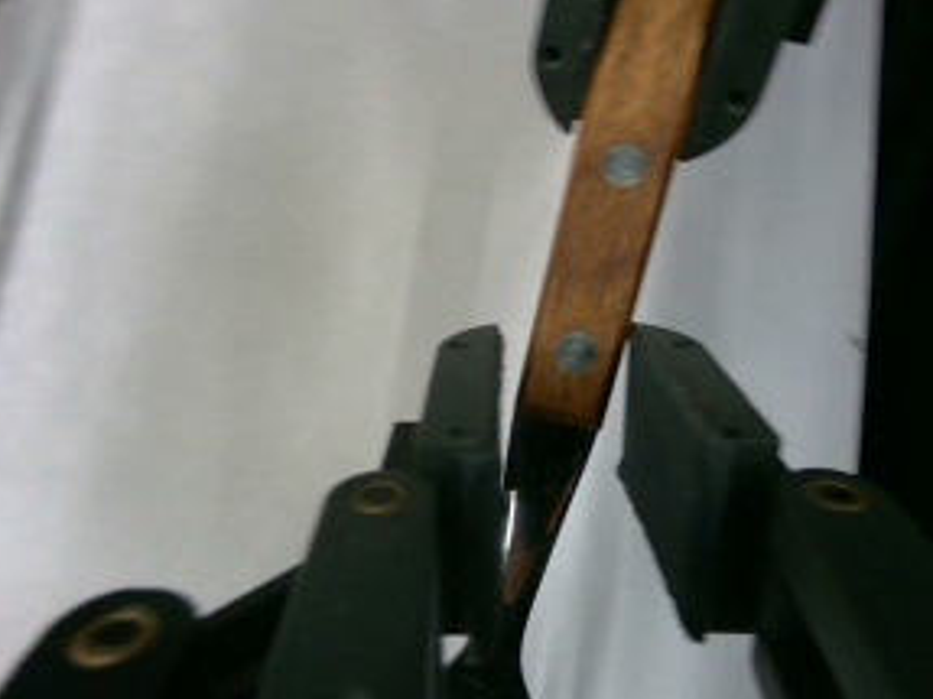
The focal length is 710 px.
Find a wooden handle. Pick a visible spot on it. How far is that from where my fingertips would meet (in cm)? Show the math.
Where the fingertips would meet: at (566, 382), depth ≈ 11.4 cm
Wooden handle: at (642, 89), depth ≈ 8.2 cm
Ahead = object depth − fingertip depth = 8.2 − 11.4 = -3.2 cm
Right of the fingertips ≈ 0.6 cm
Down from the fingertips ≈ -3.6 cm
Total distance = √(ahead² + right² + down²) = √((-3.2)² + 0.6² + (-3.6)²) = 4.9 cm
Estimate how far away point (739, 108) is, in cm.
9.6
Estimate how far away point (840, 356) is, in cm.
16.2
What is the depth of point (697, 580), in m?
0.076
